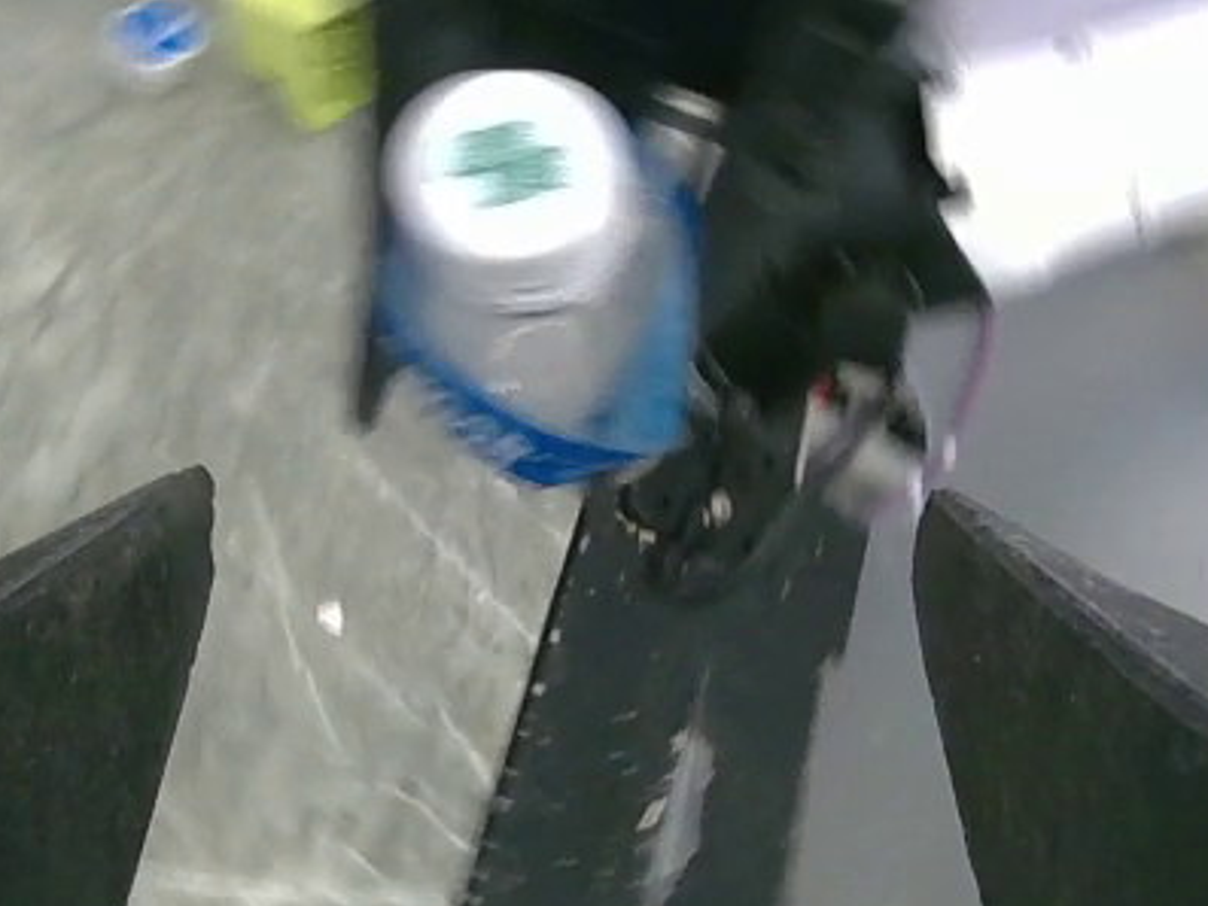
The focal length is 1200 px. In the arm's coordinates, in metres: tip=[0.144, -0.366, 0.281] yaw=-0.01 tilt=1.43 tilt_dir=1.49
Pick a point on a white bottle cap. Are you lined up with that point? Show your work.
White bottle cap: pixel (509, 165)
Where the gripper would land if lowered straight down: (193, 821)
Error right in the picture: about -0.012 m (measured parallel to the ground, though from here the point appears right of the landing spot)
Error up in the picture: about 0.047 m
Picture right, in the arm's axes = (cos(yaw), sin(yaw)) = (cos(-0.01), sin(-0.01)) = (1.000, -0.010)
Picture up, in the arm's axes = (-sin(yaw), cos(yaw)) = (0.010, 1.000)
Move = error right * picture right + error up * picture up = -0.012 * (1.000, -0.010) + 0.047 * (0.010, 1.000) = (-0.012, 0.047) m
New position = tip + move = (0.144, -0.366) + (-0.012, 0.047) = (0.132, -0.319) m
Length of the move = sqrt((-0.012)^2 + 0.047^2) = 0.049 m
Lined up (within 0.02 m)? 0.049 >= 0.02, so no
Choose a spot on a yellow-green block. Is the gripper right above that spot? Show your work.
Yellow-green block: pixel (299, 19)
Where the gripper would land if lowered straight down: (193, 821)
Error right in the picture: about -0.022 m (measured parallel to the ground, though from here the point appears right of the landing spot)
Error up in the picture: about 0.272 m
Picture right, in the arm's axes = (cos(yaw), sin(yaw)) = (cos(-0.01), sin(-0.01)) = (1.000, -0.010)
Picture up, in the arm's axes = (-sin(yaw), cos(yaw)) = (0.010, 1.000)
Move = error right * picture right + error up * picture up = -0.022 * (1.000, -0.010) + 0.272 * (0.010, 1.000) = (-0.019, 0.272) m
New position = tip + move = (0.144, -0.366) + (-0.019, 0.272) = (0.125, -0.094) m
Length of the move = sqrt((-0.019)^2 + 0.272^2) = 0.273 m
Lined up (within 0.02 m)? 0.273 >= 0.02, so no
